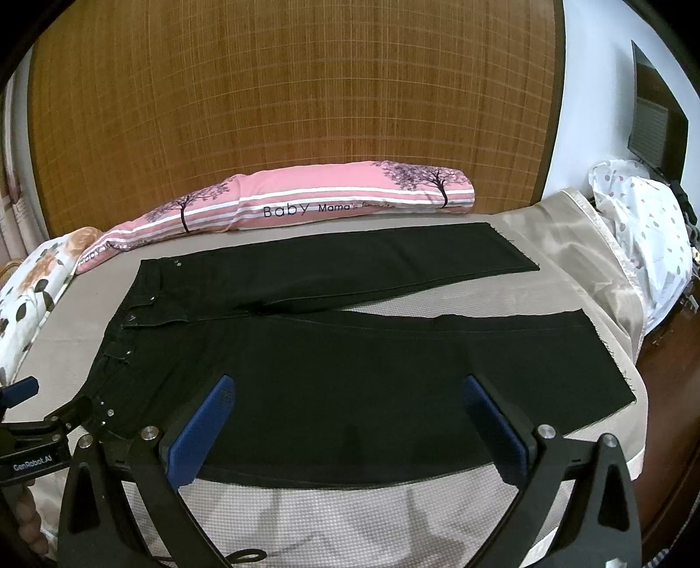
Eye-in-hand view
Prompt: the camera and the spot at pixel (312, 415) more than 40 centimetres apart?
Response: No.

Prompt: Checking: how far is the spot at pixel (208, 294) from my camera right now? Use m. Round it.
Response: 0.37 metres.

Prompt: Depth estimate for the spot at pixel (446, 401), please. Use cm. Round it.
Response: 25 centimetres.

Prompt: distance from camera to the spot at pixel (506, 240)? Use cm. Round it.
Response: 52 centimetres.

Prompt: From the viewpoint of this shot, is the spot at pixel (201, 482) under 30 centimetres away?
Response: Yes.

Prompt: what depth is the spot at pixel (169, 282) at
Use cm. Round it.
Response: 39 centimetres.

